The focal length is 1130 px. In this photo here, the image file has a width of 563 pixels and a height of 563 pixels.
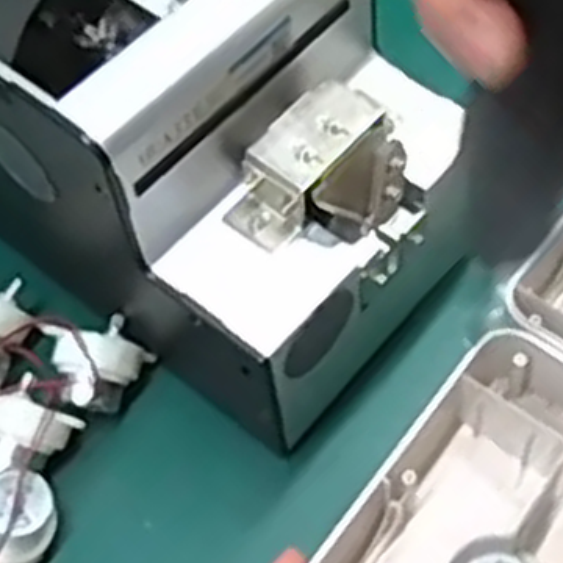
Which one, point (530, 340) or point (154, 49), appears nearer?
point (154, 49)

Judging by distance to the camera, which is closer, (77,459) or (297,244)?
(297,244)

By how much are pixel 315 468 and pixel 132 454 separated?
0.07 metres

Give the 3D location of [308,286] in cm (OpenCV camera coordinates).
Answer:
(0.9, 0.2, 38.1)

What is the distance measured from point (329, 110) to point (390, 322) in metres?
0.08

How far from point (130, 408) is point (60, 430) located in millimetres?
31

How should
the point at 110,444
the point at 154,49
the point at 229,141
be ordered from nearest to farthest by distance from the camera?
1. the point at 154,49
2. the point at 229,141
3. the point at 110,444

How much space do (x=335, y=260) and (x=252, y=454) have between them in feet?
0.29

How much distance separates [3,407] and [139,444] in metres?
0.05

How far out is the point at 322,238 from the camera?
15.26 inches

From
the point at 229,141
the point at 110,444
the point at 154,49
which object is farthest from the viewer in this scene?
the point at 110,444

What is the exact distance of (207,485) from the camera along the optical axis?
1.416ft

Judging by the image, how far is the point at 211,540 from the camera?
1.390ft

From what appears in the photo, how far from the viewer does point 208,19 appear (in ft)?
1.18

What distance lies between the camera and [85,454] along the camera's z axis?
17.38 inches

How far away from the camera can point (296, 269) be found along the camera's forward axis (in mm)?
384

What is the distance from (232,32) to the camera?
14.17 inches

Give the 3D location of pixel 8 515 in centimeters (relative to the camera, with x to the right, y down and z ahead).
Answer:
(-9.0, 7.7, 40.3)

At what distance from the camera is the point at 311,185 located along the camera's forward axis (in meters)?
0.37

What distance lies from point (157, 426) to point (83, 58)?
141 mm

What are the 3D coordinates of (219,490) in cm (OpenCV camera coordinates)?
(-2.2, 7.6, 43.1)

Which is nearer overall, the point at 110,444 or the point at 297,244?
the point at 297,244

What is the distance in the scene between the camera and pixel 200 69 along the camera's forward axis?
0.36 meters
